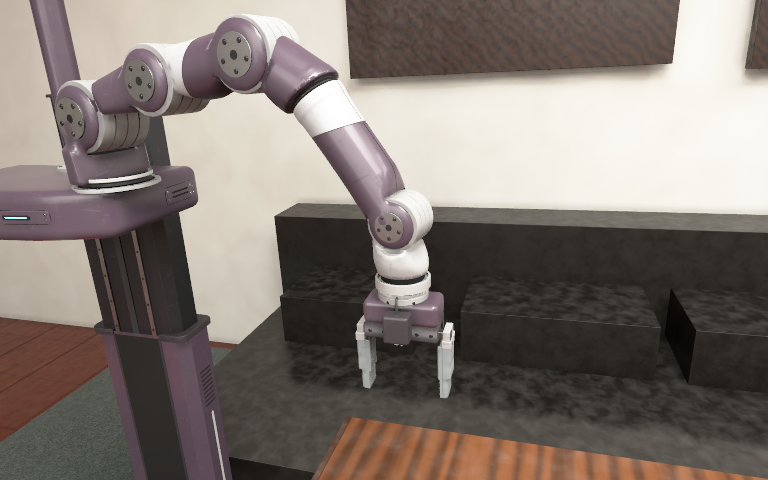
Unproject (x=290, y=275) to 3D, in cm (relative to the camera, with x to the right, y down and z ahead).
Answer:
(-44.0, 16.7, 241.2)

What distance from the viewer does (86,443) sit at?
2148 mm

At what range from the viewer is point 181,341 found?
110.8cm

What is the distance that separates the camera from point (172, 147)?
267.1cm

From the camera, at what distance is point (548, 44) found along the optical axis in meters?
1.96

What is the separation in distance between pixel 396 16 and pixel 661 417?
68.17 inches

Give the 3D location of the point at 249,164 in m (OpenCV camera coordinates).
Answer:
(-0.676, -0.380, 2.575)

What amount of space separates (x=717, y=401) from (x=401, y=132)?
1552 mm

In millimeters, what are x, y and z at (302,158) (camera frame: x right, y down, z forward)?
(-395, -395, 2484)

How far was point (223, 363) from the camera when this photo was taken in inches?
77.02

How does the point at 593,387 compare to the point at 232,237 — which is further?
the point at 232,237

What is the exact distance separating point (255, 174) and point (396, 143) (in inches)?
29.78

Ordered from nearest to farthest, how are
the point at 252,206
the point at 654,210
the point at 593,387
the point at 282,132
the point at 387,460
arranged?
the point at 387,460, the point at 593,387, the point at 654,210, the point at 282,132, the point at 252,206

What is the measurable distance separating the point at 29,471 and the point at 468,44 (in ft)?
7.91

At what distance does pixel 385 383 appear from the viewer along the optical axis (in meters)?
1.78

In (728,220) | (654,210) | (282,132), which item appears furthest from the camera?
(282,132)

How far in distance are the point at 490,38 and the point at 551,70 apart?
28.2 centimetres

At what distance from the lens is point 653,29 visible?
1853 millimetres

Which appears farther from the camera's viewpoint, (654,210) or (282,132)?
(282,132)

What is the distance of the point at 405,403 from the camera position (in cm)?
166.6

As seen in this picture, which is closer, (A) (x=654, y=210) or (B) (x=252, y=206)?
(A) (x=654, y=210)

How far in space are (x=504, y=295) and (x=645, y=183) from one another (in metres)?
0.77

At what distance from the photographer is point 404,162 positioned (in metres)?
2.35
